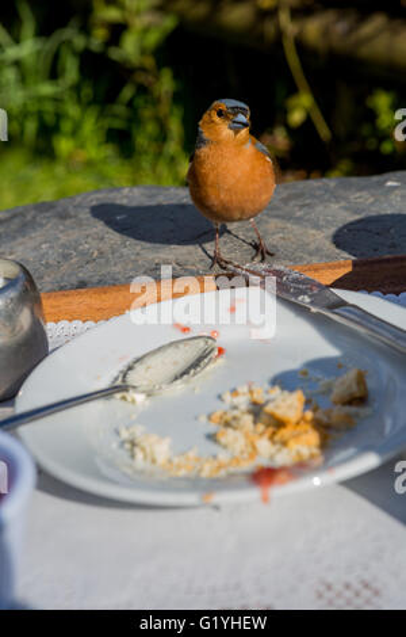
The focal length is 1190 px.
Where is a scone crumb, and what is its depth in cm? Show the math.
Position in the image: (349, 388)
Endpoints: (332, 401), (364, 376)
Span in pixels = √((364 − 332)² + (401 − 376)²) = 41 px
Physical span ≈ 2.2 cm
Depth = focal length × physical span / span in pixels = 1190 × 2.2 / 41 = 63.9 cm
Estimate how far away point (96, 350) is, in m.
0.677
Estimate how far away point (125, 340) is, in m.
0.686
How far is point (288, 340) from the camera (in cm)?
68.6
